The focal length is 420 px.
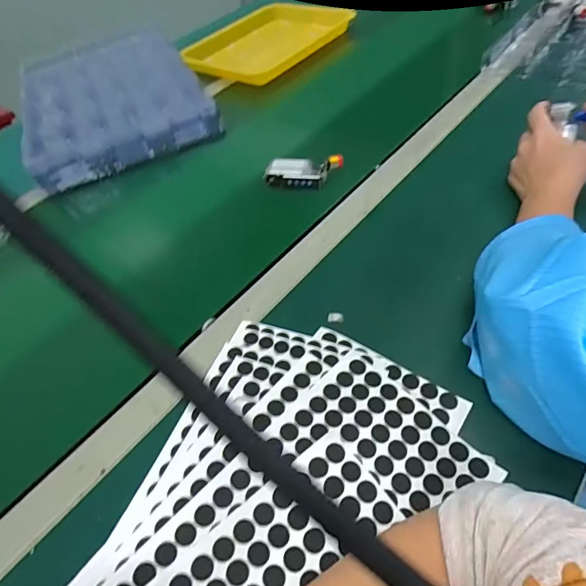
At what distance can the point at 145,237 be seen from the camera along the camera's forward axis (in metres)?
0.885

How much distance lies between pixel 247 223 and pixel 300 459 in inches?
30.54

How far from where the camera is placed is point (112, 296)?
880 millimetres

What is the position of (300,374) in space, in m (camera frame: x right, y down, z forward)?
(0.007, 0.072, 0.369)

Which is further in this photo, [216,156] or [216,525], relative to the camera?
[216,156]

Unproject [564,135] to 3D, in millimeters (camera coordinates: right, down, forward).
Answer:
(301, -174, 462)

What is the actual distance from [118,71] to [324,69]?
1.367ft

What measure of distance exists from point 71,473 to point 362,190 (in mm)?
443

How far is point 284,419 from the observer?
340mm

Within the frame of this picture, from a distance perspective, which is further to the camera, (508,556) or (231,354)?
(231,354)

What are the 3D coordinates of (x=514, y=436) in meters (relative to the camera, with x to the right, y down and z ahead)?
(0.175, 0.113, 0.329)

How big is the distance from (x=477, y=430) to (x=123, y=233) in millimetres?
730

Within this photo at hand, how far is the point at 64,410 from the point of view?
57.6 centimetres

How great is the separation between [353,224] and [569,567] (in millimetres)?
393

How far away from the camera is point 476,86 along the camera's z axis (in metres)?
0.675

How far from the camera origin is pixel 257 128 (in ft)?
2.783

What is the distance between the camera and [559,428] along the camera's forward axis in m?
0.286

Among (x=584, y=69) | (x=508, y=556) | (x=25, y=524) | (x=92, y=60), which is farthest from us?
(x=92, y=60)

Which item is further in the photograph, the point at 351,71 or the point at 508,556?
the point at 351,71

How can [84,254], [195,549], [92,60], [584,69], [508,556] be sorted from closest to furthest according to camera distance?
[508,556] → [195,549] → [584,69] → [84,254] → [92,60]

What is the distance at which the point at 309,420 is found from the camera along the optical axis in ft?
1.108

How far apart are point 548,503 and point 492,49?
74.7 centimetres

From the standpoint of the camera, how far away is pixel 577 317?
0.834 ft
